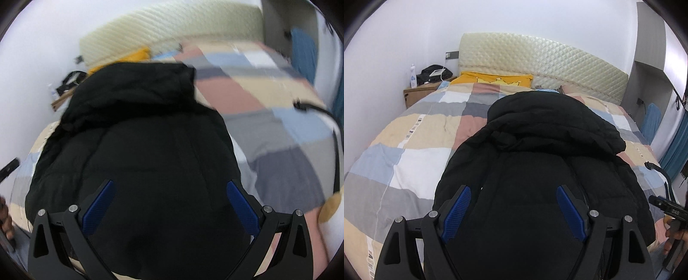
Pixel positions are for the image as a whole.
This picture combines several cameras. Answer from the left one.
- whats closer to the camera pixel (184, 168) or pixel (87, 136)
- pixel (184, 168)
- whether pixel (226, 97) is farther from the viewer than pixel (222, 222)
- yes
- How far from the camera would you say pixel (180, 36) is, in centimetres?
- 83.2cm
- Need depth of pixel (203, 58) from the camera. (in centimetres)
- 64.0cm
- Can you estimate how far pixel (180, 36) is from pixel (256, 148), in centimetres?
- 106.3cm
- Camera-to-pixel (256, 148) range, in centimetres?
- 23.6cm
- Using depth, how far is pixel (87, 136) from pixel (226, 97), in centimetres?
- 43.4cm
- Pixel (222, 222) is how far from pixel (203, 58), in centimetres?
- 78.1cm
